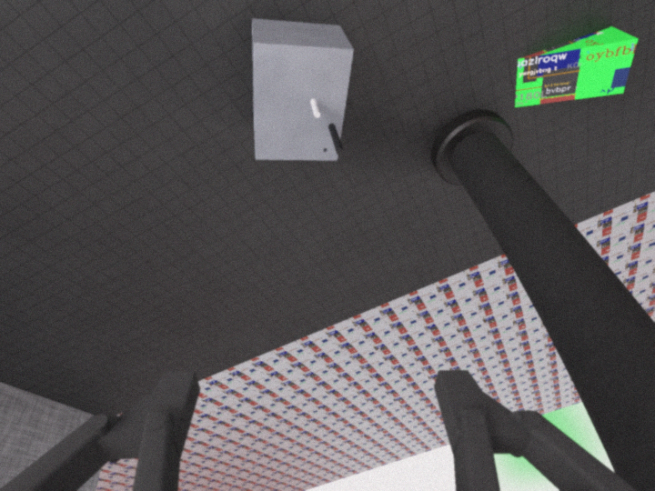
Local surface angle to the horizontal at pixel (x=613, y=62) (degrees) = 22 degrees
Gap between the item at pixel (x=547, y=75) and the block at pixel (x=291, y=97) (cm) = 18.7 cm
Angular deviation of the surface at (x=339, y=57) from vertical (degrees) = 90 degrees
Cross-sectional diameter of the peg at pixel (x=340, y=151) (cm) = 0.6 cm
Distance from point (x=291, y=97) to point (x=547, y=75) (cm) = 27.2 cm
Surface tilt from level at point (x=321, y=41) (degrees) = 90 degrees
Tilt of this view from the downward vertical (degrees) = 45 degrees
